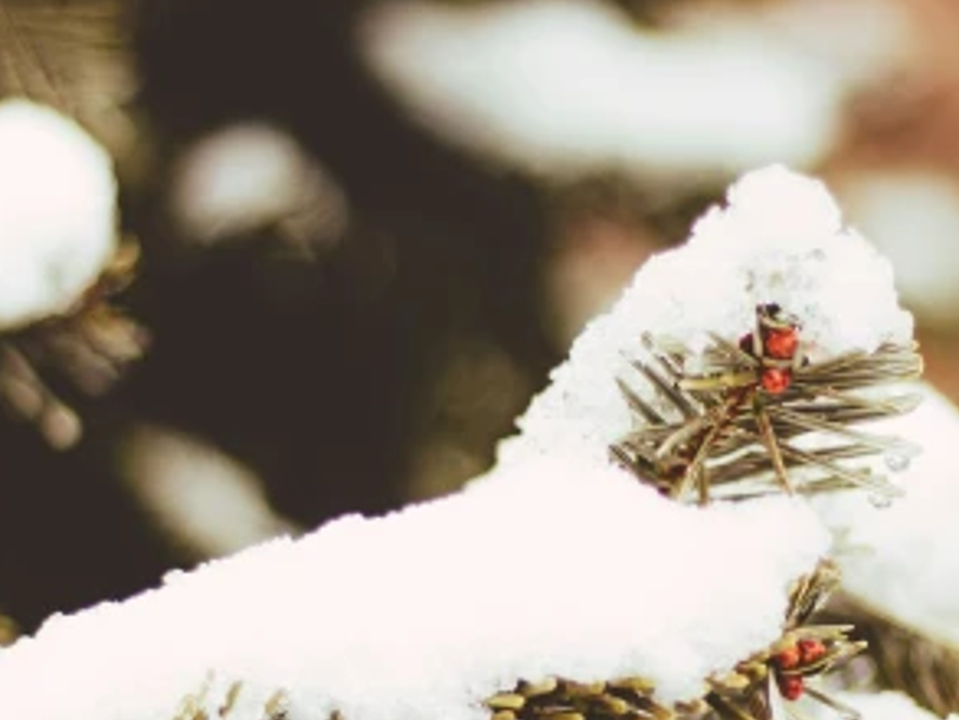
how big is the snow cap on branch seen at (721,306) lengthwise around 5.5 cm
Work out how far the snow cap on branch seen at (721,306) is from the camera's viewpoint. around 28.6 cm
